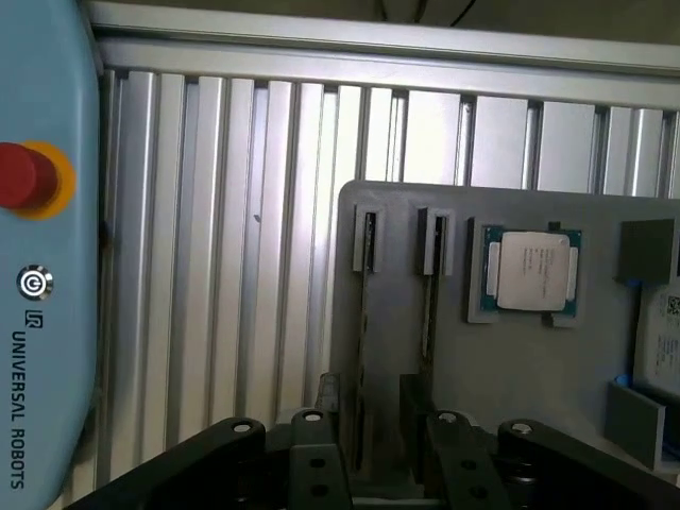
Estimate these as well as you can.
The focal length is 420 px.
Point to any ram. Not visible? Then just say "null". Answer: (x=364, y=308)
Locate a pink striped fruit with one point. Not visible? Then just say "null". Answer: null
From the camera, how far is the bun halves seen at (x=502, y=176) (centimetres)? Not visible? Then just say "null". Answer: null
